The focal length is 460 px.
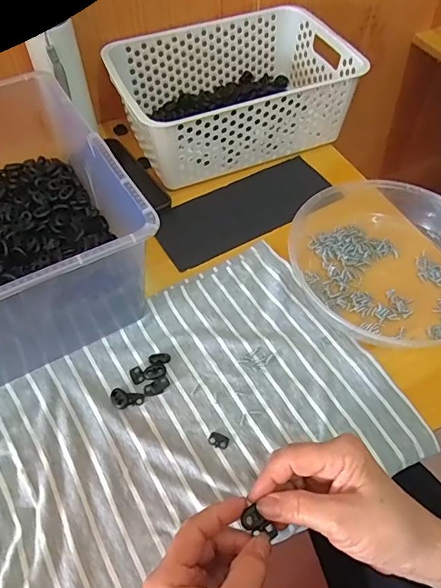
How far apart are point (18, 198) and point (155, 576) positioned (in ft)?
1.446

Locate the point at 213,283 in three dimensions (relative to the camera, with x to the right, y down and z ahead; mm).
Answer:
(-7, -12, 525)

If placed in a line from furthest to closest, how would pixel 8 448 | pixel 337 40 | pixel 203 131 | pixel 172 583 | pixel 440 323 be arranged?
1. pixel 337 40
2. pixel 203 131
3. pixel 440 323
4. pixel 8 448
5. pixel 172 583

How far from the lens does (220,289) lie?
20.50 inches

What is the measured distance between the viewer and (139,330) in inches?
19.24

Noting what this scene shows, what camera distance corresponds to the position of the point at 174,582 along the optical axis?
0.921 ft

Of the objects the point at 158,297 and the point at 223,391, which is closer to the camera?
the point at 223,391

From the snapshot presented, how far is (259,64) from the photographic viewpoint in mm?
731

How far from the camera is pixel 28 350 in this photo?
470mm

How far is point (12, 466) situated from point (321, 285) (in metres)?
0.355

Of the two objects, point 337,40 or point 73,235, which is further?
point 337,40

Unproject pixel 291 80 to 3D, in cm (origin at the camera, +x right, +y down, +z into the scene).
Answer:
(11.6, -34.9, 75.0)

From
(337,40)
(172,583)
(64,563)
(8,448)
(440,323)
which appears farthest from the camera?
(337,40)

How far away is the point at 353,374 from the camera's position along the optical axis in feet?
1.496

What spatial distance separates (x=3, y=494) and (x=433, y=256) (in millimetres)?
509

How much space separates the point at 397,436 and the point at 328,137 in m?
0.426

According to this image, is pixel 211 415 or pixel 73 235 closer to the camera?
pixel 211 415

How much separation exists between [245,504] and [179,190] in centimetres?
41.1

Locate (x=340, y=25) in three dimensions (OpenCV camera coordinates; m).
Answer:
(0.204, -0.455, 0.778)

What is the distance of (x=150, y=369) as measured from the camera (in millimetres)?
459

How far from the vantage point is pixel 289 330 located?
48.9 centimetres

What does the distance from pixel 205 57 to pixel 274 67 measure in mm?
123

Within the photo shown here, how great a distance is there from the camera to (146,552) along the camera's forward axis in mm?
371
